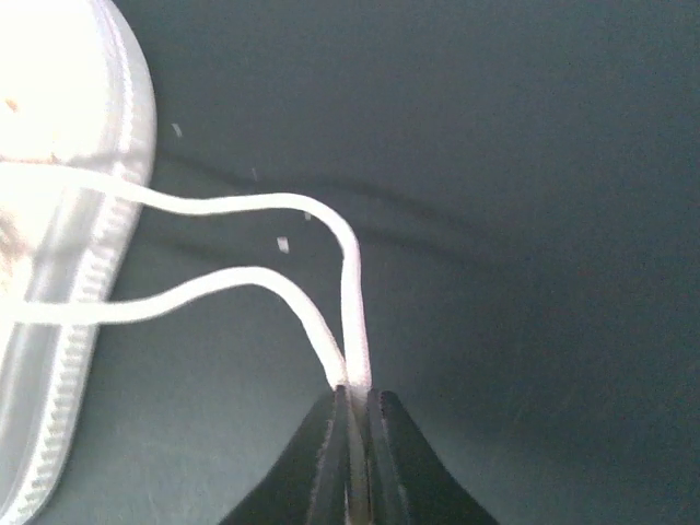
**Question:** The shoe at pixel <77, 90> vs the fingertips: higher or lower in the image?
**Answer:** higher

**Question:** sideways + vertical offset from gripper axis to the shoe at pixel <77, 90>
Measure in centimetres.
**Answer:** 11.6 centimetres to the left; 6.0 centimetres up

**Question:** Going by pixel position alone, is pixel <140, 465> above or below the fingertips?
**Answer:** below

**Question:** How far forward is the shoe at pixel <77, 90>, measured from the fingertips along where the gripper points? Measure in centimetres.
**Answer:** 11.6 centimetres

